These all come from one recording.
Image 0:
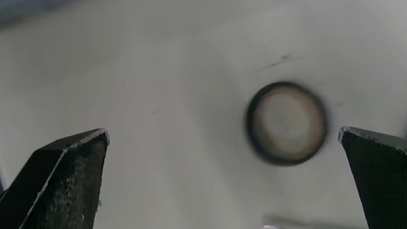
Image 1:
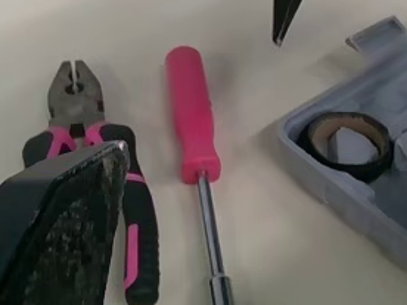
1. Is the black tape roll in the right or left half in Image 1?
Right
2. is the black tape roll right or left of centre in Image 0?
Right
